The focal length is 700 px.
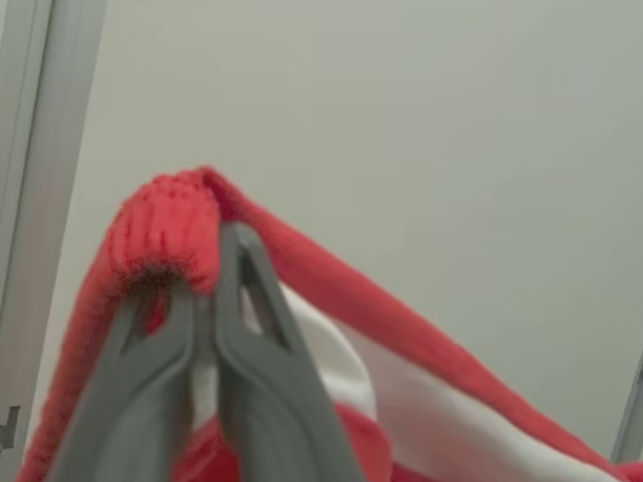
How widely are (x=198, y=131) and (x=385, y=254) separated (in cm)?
26.2

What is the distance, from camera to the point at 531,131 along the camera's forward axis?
2.779 feet

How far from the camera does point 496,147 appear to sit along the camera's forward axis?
2.669 ft

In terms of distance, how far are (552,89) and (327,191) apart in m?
0.359

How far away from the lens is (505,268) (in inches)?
34.54

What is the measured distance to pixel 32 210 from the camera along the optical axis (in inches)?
18.58

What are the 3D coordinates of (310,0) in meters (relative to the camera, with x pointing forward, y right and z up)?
(0.594, -0.010, 0.207)

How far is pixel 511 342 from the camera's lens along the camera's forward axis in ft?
3.025

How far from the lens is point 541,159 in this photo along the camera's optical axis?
875 mm

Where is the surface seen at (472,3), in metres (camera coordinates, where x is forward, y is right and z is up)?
(0.732, 0.154, 0.245)

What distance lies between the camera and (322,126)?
63.7cm

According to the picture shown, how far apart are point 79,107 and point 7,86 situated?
0.175 feet

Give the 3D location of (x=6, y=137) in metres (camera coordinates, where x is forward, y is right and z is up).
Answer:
(0.447, -0.214, 0.070)

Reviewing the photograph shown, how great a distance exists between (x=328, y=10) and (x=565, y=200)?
0.461m

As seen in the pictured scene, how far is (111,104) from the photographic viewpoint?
49.5cm

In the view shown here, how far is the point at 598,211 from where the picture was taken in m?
0.986

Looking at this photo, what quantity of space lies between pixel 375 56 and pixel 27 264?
1.219 feet

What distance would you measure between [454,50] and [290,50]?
21.2 cm
